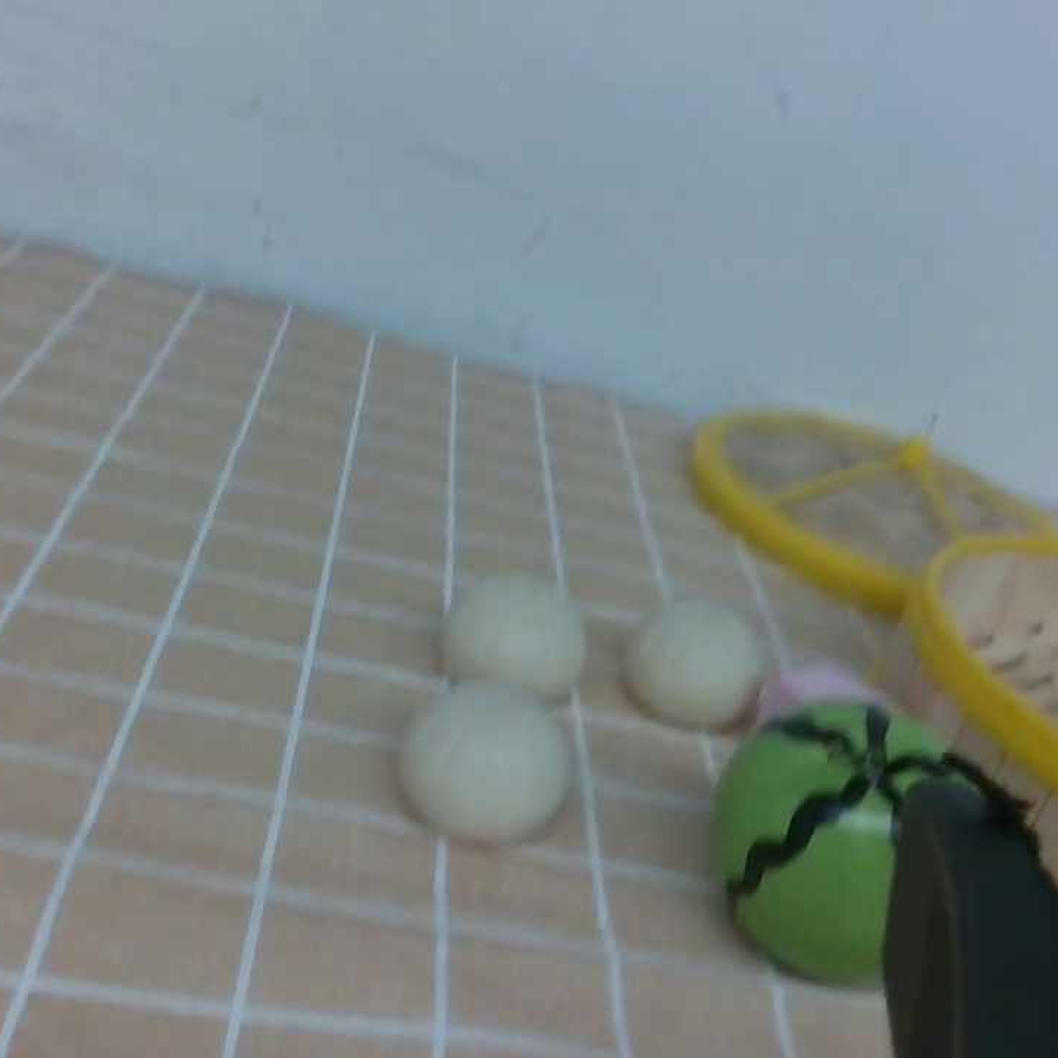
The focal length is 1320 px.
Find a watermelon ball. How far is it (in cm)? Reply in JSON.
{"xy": [825, 769], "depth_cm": 35.2}
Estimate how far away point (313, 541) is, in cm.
52.5
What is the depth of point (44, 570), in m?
0.452
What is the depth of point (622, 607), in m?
0.548
